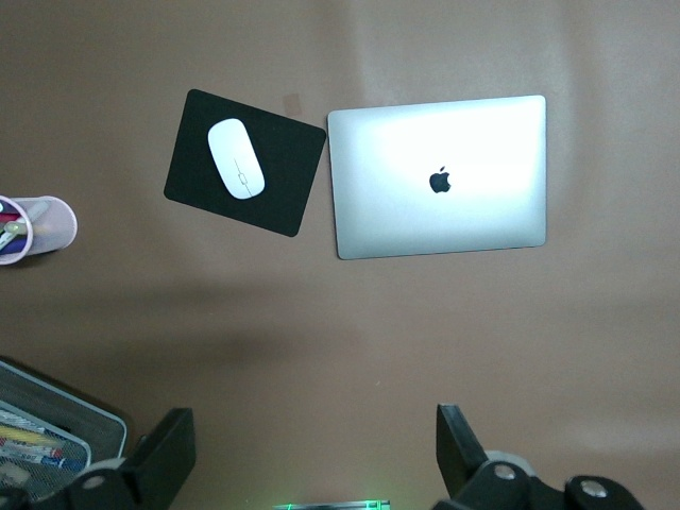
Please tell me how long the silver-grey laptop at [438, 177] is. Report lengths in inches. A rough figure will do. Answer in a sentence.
I'd say 12 in.

